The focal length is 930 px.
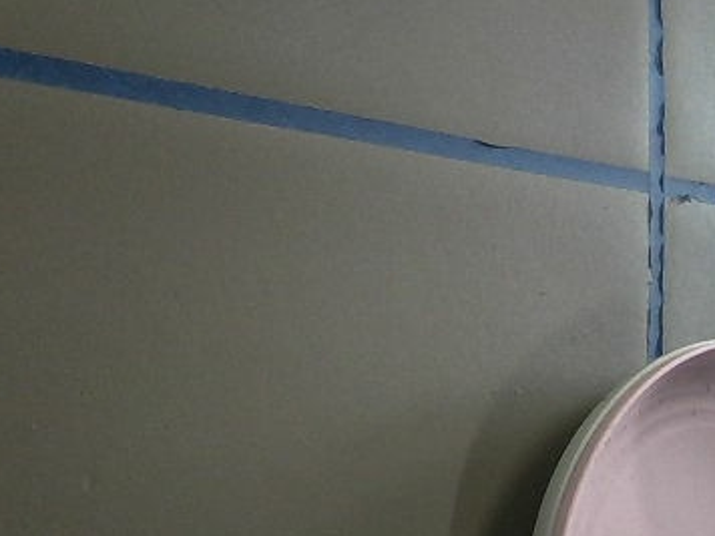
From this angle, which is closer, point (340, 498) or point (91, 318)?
point (91, 318)

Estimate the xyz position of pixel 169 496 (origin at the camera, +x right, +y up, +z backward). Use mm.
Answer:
(-65, -79, -317)

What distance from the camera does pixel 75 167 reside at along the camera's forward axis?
1.031ft

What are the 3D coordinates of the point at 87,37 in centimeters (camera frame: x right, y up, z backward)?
(-9.1, 7.8, -32.2)

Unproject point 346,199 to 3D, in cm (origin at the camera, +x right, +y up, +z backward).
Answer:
(-0.4, 2.6, -36.4)

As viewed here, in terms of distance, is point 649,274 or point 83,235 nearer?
point 83,235

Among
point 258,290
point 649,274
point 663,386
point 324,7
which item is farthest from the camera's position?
point 649,274

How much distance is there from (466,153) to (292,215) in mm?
87

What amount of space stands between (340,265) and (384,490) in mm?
89

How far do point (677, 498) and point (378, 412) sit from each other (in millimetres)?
155

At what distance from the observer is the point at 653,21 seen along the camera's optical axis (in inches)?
18.02

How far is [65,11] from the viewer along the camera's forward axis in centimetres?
31.9

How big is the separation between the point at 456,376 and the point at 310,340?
0.224 feet

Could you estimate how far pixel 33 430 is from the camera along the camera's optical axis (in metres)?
0.298

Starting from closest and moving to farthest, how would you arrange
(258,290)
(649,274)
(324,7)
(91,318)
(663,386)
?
(91,318), (258,290), (324,7), (663,386), (649,274)

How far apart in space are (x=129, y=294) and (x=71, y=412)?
44 millimetres

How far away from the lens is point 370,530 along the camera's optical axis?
35.3cm

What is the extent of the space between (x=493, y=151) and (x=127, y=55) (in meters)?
0.157

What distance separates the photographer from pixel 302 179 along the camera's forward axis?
0.356m

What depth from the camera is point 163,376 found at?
0.321 m

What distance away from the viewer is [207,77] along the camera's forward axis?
1.120 feet

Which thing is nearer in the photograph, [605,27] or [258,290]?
[258,290]

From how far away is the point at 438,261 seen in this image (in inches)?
15.04
